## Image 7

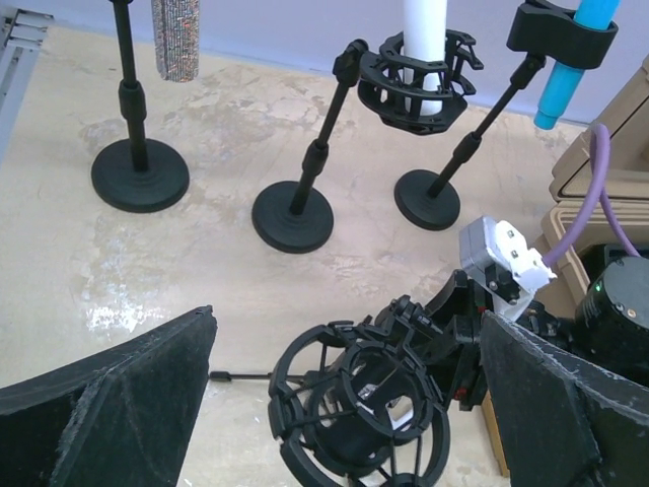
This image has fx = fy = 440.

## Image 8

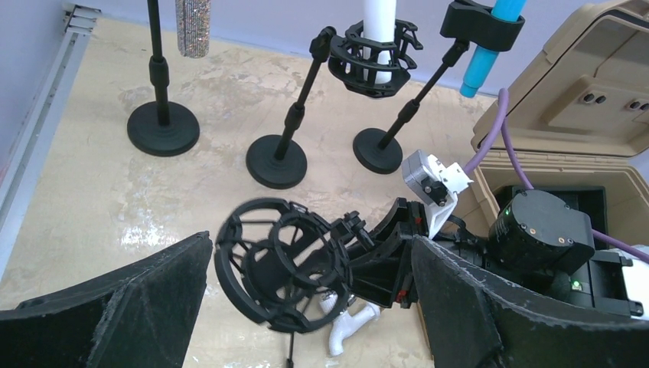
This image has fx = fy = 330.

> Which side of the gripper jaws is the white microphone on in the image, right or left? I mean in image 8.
left
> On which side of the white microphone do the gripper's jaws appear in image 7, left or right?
right
